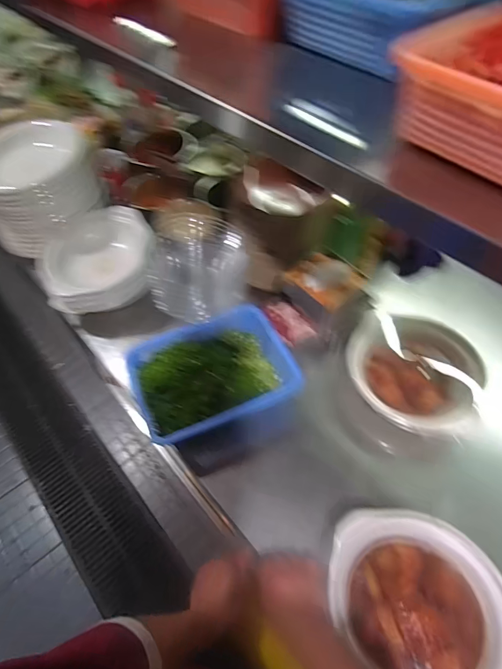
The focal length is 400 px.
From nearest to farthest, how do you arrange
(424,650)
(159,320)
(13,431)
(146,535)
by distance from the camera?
(424,650), (159,320), (146,535), (13,431)

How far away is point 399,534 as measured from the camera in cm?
63.9

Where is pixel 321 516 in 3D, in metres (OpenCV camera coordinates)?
(0.115, 0.309, 0.676)

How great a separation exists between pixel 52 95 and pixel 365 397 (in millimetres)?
1720

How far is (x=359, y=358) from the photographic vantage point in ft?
2.673

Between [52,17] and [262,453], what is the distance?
84.4cm

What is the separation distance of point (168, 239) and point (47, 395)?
115.0 centimetres

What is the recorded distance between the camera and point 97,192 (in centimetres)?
101.3

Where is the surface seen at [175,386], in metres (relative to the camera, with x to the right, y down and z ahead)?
(-0.144, 0.098, 0.731)

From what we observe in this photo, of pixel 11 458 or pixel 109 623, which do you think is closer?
pixel 109 623

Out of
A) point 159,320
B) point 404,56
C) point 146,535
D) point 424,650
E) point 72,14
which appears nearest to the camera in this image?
point 404,56

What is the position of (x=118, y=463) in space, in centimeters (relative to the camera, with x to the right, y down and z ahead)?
(-52.6, 51.0, 150.4)

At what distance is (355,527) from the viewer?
61.9cm

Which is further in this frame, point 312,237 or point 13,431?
point 13,431

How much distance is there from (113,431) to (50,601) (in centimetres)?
59.4

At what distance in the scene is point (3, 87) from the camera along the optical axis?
1.531 metres

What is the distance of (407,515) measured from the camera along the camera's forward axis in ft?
2.088

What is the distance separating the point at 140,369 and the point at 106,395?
936mm

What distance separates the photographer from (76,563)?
1324 millimetres

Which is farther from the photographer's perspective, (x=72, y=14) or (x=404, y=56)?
(x=72, y=14)

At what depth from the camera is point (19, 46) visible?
162.4 centimetres

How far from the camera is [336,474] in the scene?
70.1 cm

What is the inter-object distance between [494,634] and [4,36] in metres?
2.436
